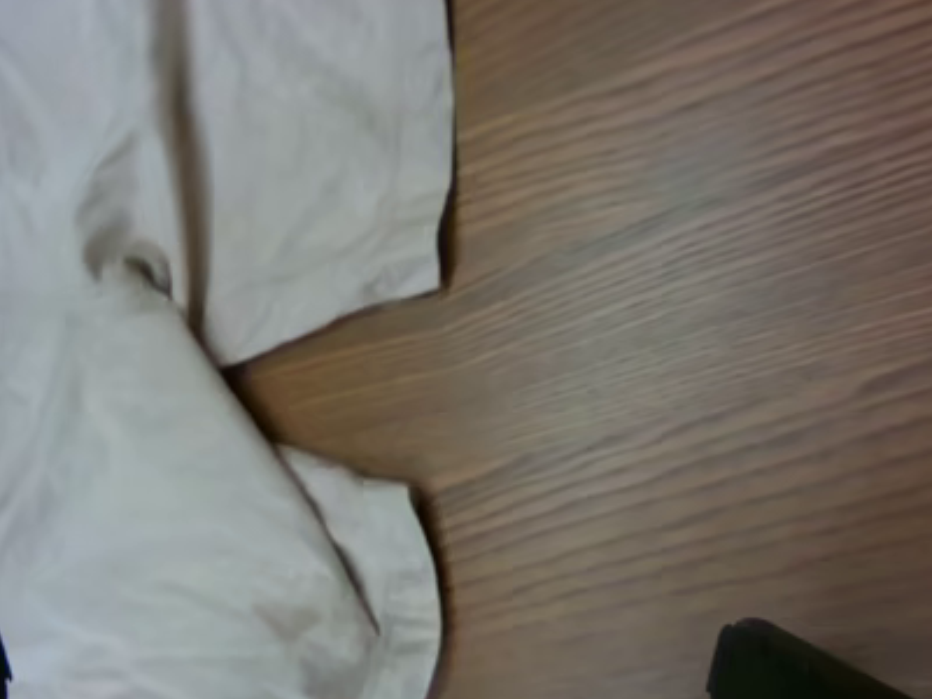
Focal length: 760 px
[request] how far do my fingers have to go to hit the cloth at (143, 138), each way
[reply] left by 130 millimeters; up by 16 millimeters; forward by 398 millimeters
